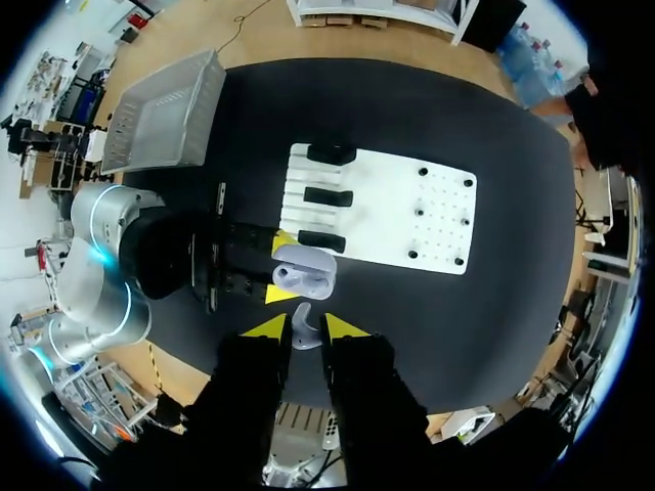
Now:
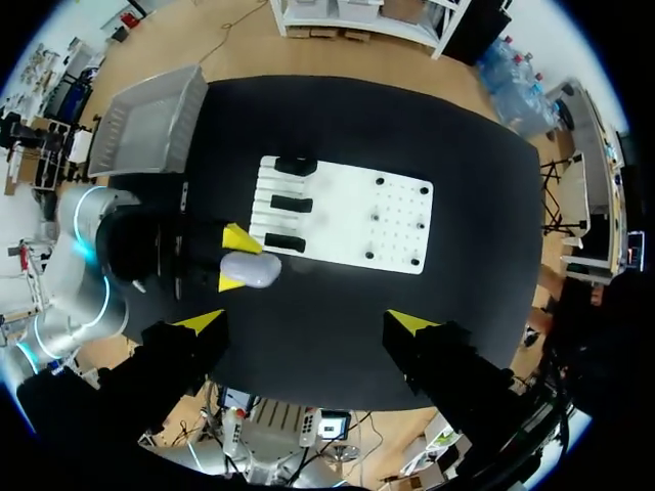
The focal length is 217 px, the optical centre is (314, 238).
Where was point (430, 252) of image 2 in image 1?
[473, 250]
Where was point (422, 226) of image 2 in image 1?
[466, 222]
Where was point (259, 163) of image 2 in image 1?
[289, 151]
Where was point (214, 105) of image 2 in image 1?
[233, 92]
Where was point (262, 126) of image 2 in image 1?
[289, 111]
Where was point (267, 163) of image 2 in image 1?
[298, 151]
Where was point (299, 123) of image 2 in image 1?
[331, 107]
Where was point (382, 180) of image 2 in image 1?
[425, 170]
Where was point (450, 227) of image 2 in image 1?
[494, 223]
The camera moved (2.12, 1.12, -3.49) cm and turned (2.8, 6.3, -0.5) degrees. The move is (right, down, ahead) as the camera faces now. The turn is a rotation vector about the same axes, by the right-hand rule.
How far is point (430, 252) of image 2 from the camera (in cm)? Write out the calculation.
In image 1: (473, 250)
Lens distortion: too large to triangulate
Estimated depth: about 33.5 cm
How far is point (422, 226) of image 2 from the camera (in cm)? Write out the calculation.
In image 1: (466, 222)
Lens distortion: too large to triangulate
Estimated depth: about 32.2 cm
